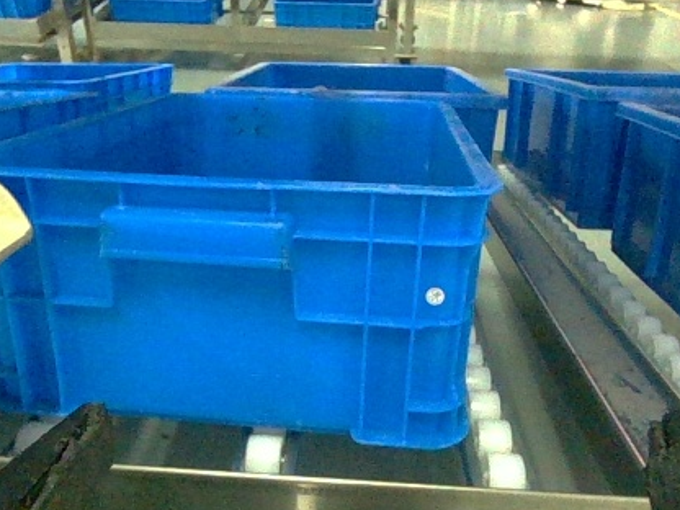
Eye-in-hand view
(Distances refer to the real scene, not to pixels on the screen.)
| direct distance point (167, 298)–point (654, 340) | 40.3 cm |
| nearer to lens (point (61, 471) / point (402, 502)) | point (61, 471) |
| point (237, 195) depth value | 35.0 cm |
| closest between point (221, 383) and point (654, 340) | point (221, 383) |
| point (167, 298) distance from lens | 37.6 cm |
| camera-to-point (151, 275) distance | 37.1 cm |
